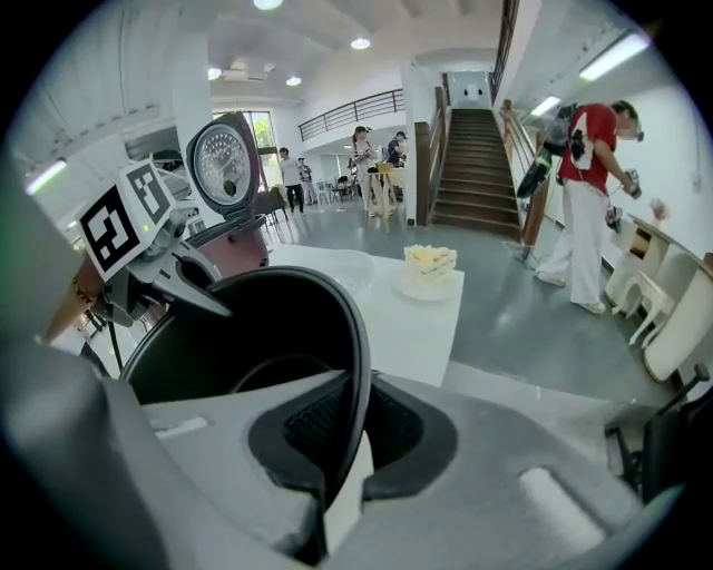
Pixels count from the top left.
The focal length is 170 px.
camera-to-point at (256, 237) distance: 0.4 meters
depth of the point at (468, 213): 2.0 meters
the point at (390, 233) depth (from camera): 2.1 meters
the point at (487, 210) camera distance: 1.9 meters
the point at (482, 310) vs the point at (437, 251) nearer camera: The point at (437, 251)
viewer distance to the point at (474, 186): 2.0 meters
